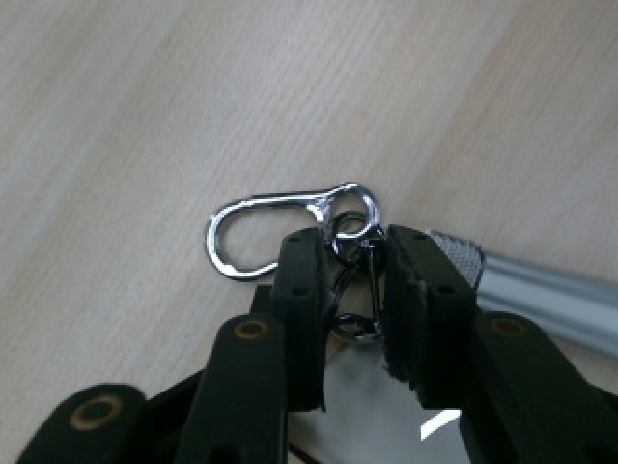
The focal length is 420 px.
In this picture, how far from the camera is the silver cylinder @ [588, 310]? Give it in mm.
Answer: Approx. 113 mm.
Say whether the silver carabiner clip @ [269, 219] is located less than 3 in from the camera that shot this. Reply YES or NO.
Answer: NO.
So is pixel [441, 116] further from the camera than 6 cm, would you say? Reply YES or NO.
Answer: YES.
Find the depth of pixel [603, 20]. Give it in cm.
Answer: Approx. 11.8 cm.
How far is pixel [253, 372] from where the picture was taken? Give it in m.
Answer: Approx. 0.060 m.
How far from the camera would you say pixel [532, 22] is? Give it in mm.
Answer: Approx. 118 mm.
